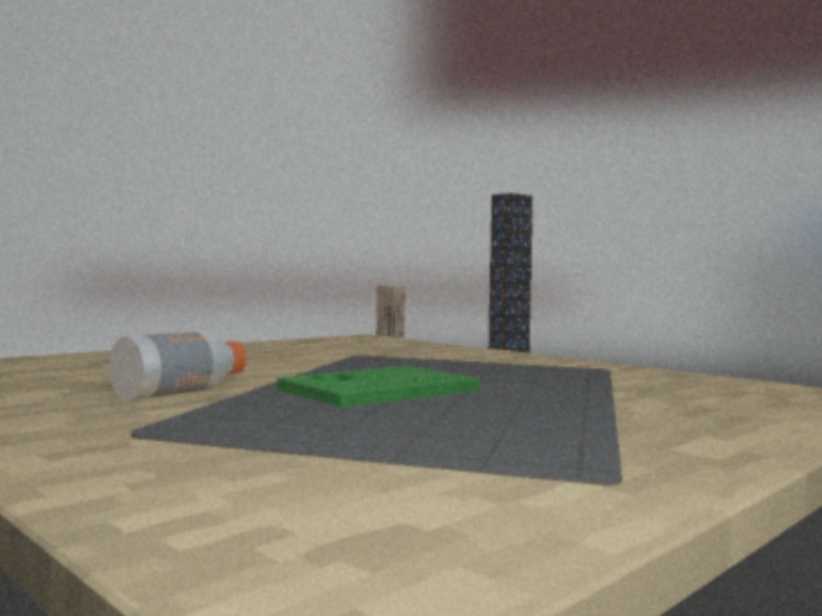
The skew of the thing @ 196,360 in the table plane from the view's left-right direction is 53 deg.
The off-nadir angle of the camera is 87 deg.
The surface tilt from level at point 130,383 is 89 deg.
